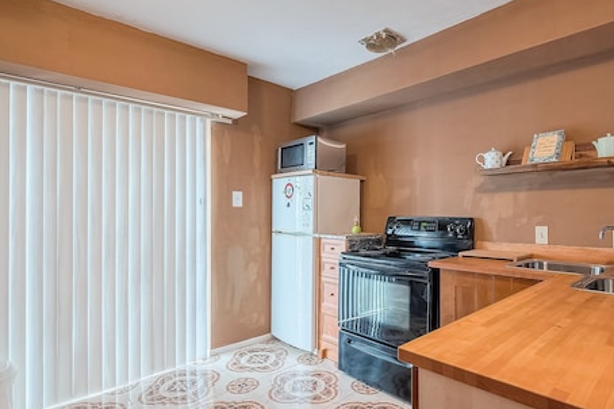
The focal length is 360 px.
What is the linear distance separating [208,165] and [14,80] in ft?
4.06

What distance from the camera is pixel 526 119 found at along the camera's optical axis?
2.24 m

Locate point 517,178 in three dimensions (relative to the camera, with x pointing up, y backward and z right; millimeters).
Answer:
(170, -2273, 1382)

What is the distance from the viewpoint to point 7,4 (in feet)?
6.71

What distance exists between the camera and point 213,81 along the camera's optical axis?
2726 millimetres

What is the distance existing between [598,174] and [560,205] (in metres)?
0.26

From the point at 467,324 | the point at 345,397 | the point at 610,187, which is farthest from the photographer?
the point at 345,397

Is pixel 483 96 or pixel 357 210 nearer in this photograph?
pixel 483 96

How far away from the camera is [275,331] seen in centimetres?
329

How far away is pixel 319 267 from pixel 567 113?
1.99 m

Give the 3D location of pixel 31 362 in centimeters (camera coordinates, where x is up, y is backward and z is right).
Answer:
(-93, -227, -160)

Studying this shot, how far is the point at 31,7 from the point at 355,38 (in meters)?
1.81

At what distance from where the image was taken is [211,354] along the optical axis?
3.00m

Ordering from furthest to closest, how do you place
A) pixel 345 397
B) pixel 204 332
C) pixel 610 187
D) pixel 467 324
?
pixel 204 332 > pixel 345 397 > pixel 610 187 > pixel 467 324

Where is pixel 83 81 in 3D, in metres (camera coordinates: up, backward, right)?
(0.72, -2.31, -1.32)

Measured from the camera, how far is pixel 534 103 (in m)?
2.21

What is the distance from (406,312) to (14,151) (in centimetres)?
250

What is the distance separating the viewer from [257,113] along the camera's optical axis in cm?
328

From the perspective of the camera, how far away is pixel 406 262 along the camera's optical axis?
227 cm

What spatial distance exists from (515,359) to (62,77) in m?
2.60

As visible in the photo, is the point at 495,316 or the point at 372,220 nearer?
the point at 495,316

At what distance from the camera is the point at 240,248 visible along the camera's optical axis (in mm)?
3193

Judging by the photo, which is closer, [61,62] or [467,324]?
[467,324]
